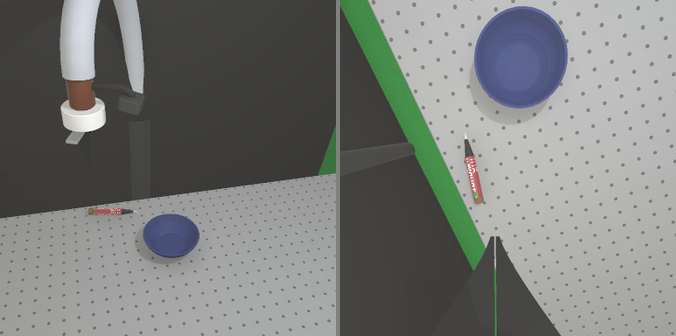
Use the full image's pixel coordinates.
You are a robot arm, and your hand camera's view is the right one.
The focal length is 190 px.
Which object, the point at x=374, y=312 or the point at x=665, y=129, has more distance to the camera? Answer: point at x=374, y=312
Which object, the bowl located at x=521, y=57 or the point at x=375, y=281, has more distance to the camera? Answer: point at x=375, y=281
Tell me how far into the scene the point at x=549, y=177 sits, measured from the camera. In centimeters, please. Leave out the unit. Answer: 30.7
What's the 3D distance the marker located at x=473, y=173 to the bowl located at x=521, y=57 in centimeters? Leave out the unit. Answer: 17.8
Estimate the real-world distance between the point at x=532, y=181 and the point at x=583, y=134. In centimeters, please. Leave out the unit. Answer: 10.4
Let me know the depth of the marker located at x=473, y=173. In centimeters, please. Leave out the unit. Answer: 28.1
